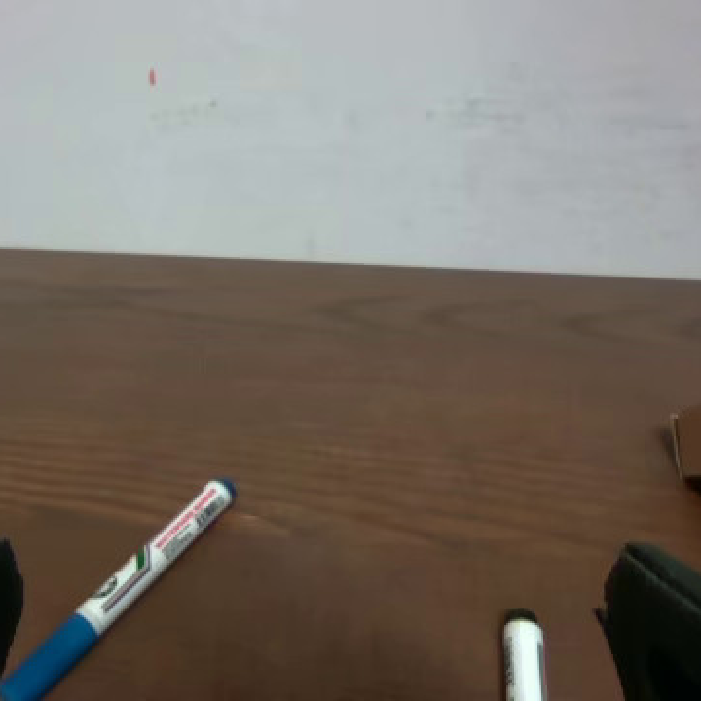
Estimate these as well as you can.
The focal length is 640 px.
From the camera's view, does putting your hand on the left side of the blue-capped pen at (125, 583) and pushing move the blue-capped pen at (125, 583) toward the black-capped pen at (518, 659)?
yes
If the image were rotated 180 degrees, which side would the blue-capped pen at (125, 583) be on, right or left?
right
